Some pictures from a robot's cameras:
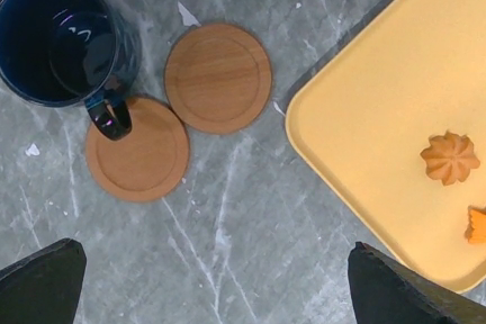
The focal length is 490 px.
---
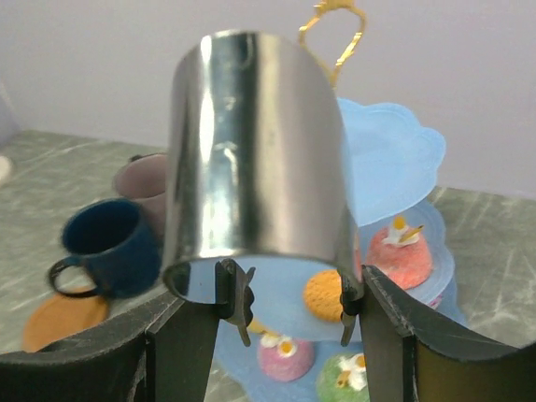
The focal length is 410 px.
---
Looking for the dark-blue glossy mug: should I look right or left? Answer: Left.
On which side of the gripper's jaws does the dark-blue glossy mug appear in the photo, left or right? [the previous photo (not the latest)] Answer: Left.
